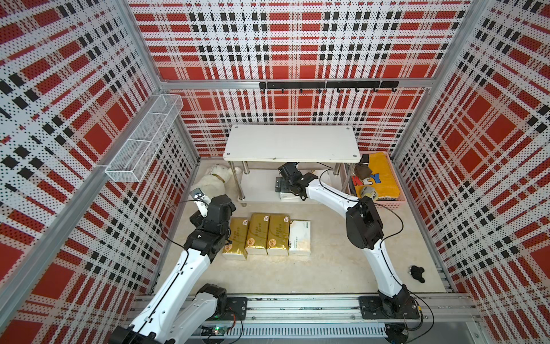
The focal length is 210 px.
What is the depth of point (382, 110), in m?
1.050
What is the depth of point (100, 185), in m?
0.600
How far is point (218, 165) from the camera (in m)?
1.070
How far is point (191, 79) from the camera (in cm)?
91.8
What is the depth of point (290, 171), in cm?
77.6
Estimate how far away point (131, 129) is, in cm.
73.4
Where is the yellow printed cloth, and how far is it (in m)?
(382, 178), 1.041 m
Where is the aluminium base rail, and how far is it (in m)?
(332, 319), 0.738 m
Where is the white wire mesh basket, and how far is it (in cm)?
(131, 163), 69.8 cm
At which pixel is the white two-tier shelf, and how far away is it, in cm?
(326, 158), 75.1 cm
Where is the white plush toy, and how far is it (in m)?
(213, 185), 0.994 m
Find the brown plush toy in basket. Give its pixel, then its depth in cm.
(362, 170), 104.7 cm
